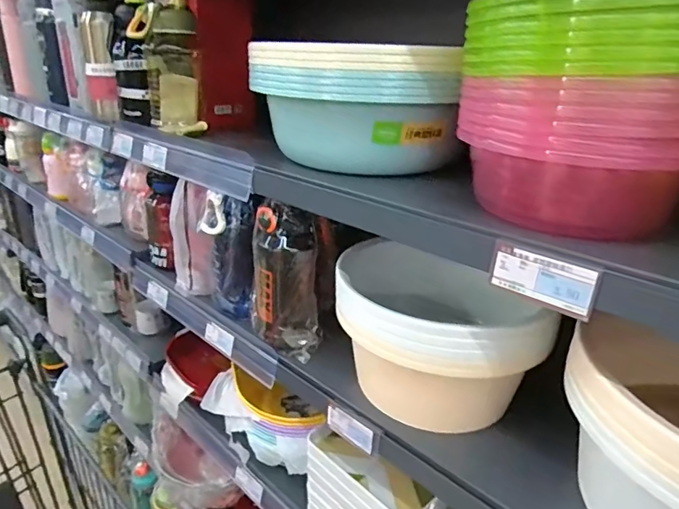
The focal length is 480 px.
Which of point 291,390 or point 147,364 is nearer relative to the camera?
point 291,390

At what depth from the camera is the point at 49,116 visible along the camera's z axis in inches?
44.53

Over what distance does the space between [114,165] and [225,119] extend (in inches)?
13.04

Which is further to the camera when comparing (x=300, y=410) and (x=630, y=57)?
(x=300, y=410)

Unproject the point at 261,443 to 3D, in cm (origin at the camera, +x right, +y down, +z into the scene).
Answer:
(-12.8, 31.2, 79.1)

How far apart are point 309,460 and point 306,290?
0.266 m

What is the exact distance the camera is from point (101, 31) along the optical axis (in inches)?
34.62

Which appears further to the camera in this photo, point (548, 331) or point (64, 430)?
point (64, 430)

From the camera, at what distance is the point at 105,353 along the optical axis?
1.430 meters

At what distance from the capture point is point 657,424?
36.9 cm

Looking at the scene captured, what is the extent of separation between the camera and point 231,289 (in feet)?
2.529

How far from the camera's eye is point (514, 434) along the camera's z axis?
586 mm

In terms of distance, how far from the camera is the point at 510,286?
0.397 m

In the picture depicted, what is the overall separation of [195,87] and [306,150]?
28.4cm

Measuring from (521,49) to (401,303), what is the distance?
17.08 inches

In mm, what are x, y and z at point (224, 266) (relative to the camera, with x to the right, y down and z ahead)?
(-181, 18, 750)

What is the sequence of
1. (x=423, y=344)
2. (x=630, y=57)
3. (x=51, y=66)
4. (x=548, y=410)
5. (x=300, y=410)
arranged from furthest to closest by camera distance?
(x=51, y=66)
(x=300, y=410)
(x=548, y=410)
(x=423, y=344)
(x=630, y=57)

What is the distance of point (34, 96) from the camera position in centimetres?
114.9

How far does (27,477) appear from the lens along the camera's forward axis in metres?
0.976

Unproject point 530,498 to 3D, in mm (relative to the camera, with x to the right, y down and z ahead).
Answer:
(215, 275, 552)

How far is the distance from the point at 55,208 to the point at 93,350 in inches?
18.19

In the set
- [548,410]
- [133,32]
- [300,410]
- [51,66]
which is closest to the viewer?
[548,410]

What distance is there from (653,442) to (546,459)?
0.693 feet
